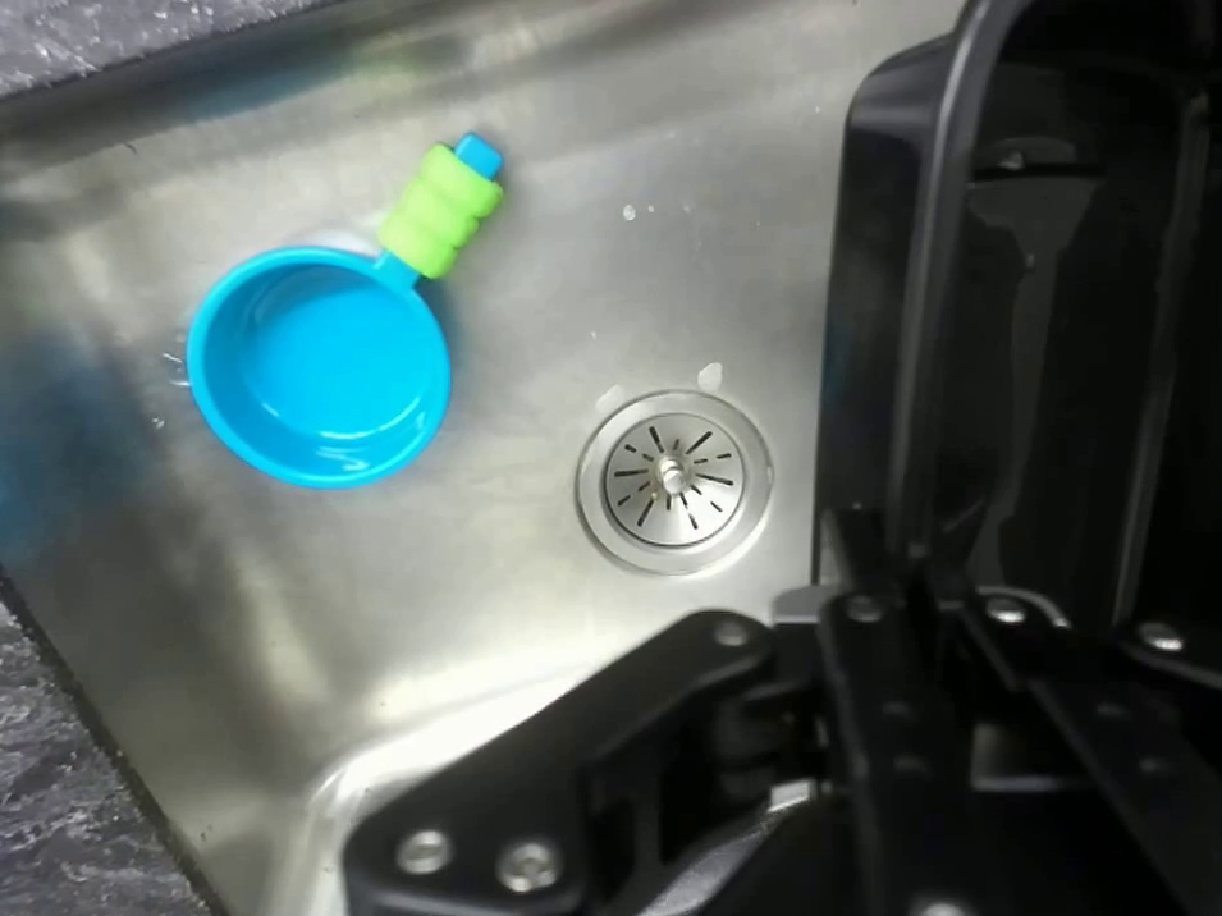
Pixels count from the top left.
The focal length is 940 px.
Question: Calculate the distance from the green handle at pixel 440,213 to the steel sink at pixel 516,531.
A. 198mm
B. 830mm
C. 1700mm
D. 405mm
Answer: A

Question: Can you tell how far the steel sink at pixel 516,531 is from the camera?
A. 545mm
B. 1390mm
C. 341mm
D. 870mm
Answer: A

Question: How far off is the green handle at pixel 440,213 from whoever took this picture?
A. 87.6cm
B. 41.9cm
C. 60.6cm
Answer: B

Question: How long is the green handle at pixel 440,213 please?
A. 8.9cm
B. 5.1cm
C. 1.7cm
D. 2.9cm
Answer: B

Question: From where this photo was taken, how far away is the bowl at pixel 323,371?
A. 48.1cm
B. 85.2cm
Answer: A

